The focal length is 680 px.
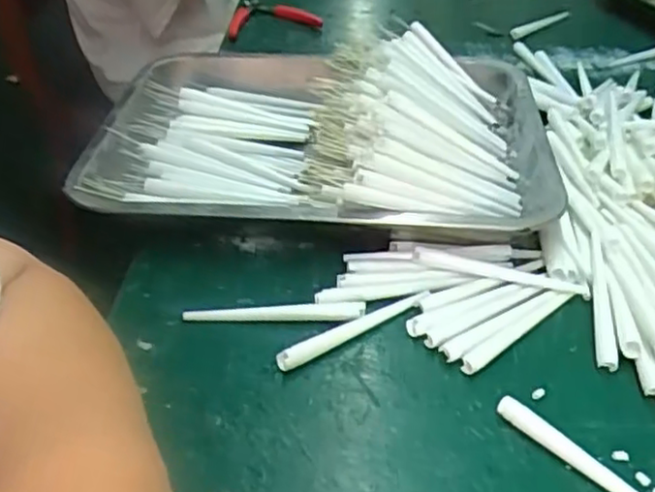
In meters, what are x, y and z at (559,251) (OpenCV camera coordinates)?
(0.157, 0.004, 0.464)

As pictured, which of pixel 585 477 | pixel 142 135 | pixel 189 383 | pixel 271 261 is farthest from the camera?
pixel 142 135

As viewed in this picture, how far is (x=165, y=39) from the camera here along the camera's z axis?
1210 mm

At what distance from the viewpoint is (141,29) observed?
1.198m

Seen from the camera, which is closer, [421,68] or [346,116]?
[346,116]

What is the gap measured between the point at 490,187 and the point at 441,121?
0.065 metres

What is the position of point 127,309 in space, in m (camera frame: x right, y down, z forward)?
(-0.128, 0.041, 0.434)

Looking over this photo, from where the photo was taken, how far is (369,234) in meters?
0.472

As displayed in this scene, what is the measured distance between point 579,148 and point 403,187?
0.679ft

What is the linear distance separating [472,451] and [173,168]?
30.4 centimetres

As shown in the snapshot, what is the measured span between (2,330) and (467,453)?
0.769 feet

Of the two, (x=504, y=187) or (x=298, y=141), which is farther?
(x=298, y=141)

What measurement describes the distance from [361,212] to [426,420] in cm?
14.2

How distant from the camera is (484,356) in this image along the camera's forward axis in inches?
15.87

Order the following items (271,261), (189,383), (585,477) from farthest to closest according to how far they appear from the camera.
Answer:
(271,261) > (189,383) > (585,477)

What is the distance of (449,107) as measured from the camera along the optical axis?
1.772ft

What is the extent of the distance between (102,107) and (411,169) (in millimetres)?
1119

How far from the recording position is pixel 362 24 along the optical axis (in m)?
0.808

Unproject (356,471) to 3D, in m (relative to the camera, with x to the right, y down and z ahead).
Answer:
(0.014, 0.114, 0.345)

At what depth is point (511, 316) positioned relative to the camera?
0.431 meters

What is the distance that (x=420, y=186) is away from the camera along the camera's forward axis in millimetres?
450

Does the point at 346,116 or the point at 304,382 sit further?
the point at 346,116

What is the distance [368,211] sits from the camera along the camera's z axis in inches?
17.56
